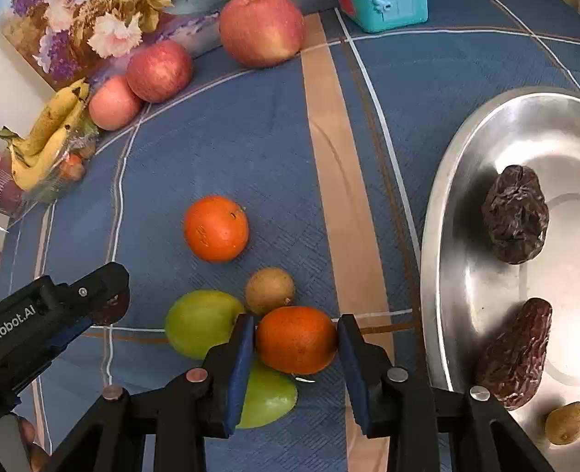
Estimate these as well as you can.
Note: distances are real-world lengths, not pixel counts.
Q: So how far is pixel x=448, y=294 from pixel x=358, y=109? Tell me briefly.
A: ~12.5 cm
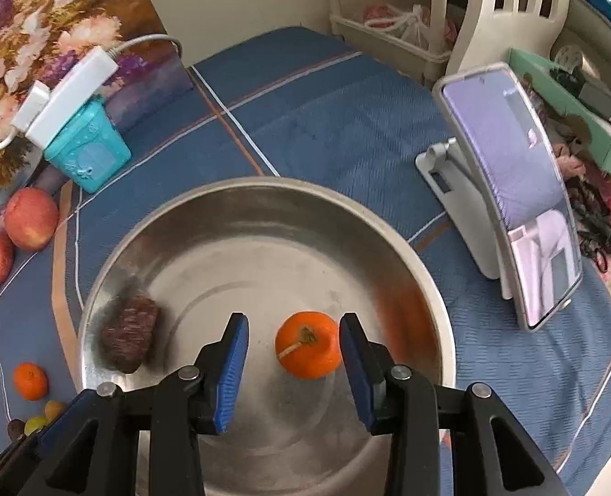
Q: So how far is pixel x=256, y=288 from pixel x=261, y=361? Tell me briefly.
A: ~4.7 cm
